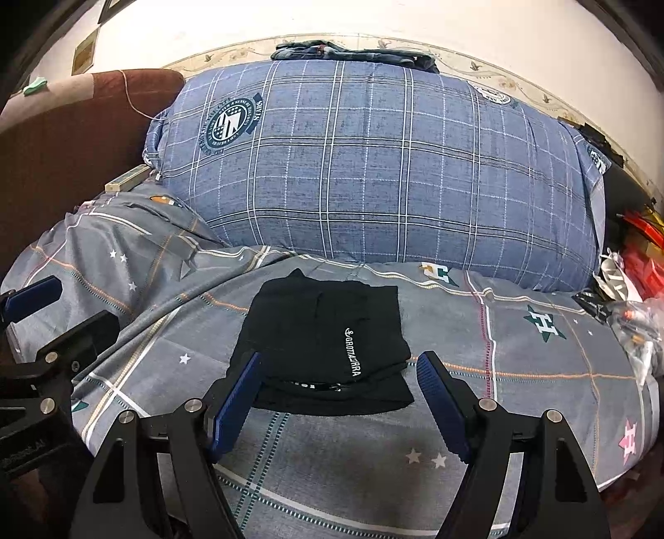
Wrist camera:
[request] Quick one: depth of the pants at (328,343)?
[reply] Roughly 10.9 inches from the viewpoint.
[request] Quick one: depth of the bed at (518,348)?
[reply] Roughly 12.6 inches from the viewpoint.
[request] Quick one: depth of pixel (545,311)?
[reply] Roughly 15.6 inches from the viewpoint.
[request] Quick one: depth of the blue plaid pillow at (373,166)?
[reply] Roughly 18.4 inches from the viewpoint.
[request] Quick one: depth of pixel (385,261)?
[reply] Roughly 21.3 inches from the viewpoint.
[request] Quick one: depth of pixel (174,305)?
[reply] Roughly 12.8 inches from the viewpoint.
